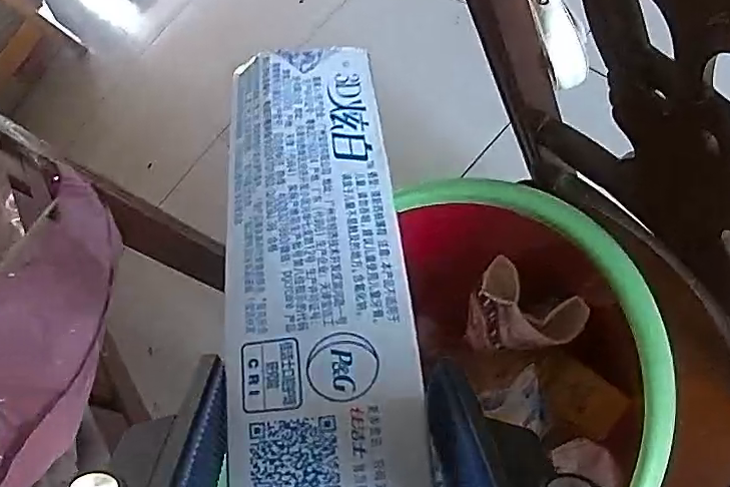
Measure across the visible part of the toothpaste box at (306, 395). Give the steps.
Actual size ~ 3.5 cm
Edges: (228, 403), (421, 385)
Size in the image = sqrt((421 - 228)**2 + (403 - 385)**2) = 194 px
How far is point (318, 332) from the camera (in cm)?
11.4
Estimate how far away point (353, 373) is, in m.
0.109
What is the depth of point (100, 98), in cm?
193.4
